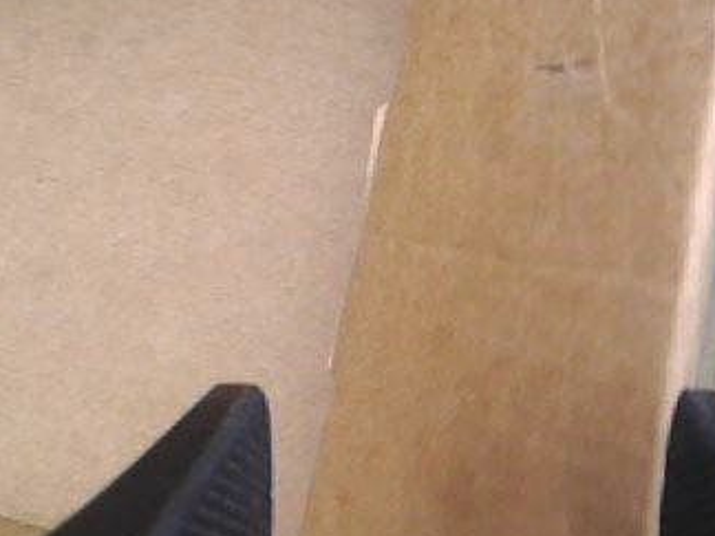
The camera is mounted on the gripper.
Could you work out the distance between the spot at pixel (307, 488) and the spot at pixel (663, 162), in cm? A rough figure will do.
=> 15 cm.
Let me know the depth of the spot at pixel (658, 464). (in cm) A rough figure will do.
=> 15 cm.
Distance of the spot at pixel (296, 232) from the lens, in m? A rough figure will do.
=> 0.28 m.
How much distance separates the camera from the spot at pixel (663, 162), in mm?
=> 152 mm.
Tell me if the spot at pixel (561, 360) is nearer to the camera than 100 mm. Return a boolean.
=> False
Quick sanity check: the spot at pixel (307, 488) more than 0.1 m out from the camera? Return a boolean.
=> True
